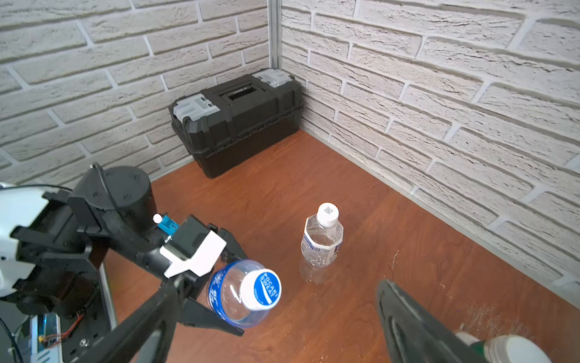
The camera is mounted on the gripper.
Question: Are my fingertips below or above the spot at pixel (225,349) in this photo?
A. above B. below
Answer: A

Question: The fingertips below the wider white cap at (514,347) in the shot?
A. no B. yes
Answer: A

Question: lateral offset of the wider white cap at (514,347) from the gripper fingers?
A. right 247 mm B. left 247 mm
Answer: A

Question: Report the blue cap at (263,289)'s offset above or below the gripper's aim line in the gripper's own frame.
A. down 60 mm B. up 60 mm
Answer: A

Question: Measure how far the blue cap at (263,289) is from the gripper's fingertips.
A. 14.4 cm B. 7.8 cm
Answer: B

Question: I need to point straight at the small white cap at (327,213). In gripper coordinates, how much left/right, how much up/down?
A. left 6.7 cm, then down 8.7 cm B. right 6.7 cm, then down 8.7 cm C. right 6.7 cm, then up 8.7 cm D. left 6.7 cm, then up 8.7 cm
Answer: B

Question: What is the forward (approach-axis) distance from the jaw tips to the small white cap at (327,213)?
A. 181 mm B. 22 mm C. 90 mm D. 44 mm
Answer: A

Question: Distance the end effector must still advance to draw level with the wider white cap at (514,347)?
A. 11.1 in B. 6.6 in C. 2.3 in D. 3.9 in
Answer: C

